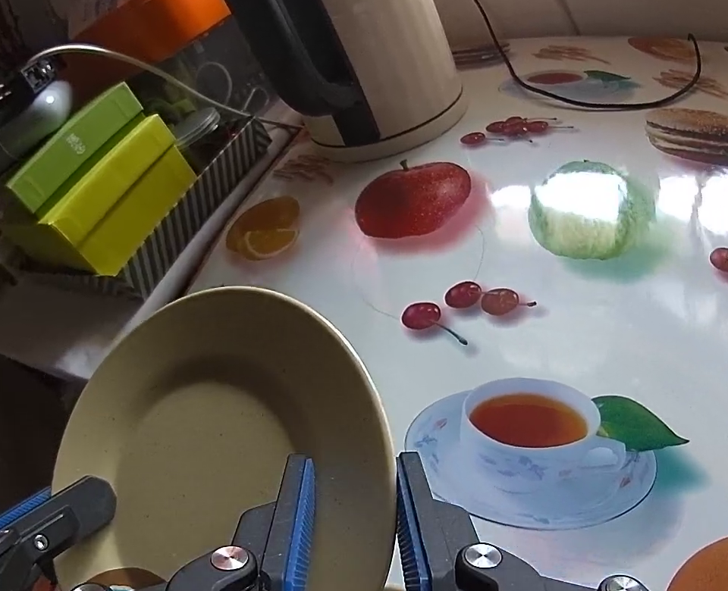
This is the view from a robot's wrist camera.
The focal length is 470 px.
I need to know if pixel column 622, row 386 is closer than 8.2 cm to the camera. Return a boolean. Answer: False
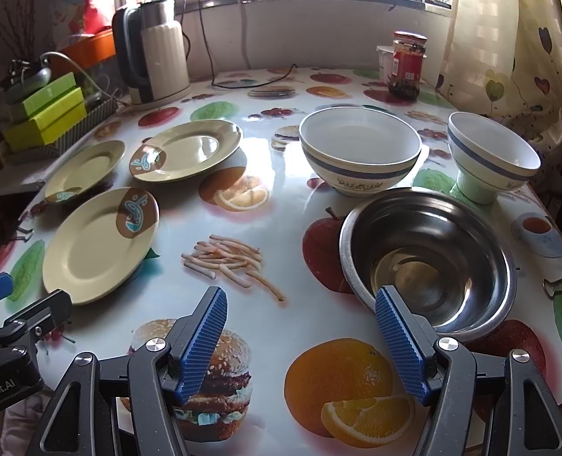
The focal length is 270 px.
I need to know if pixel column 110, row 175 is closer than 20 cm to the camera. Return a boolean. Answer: False
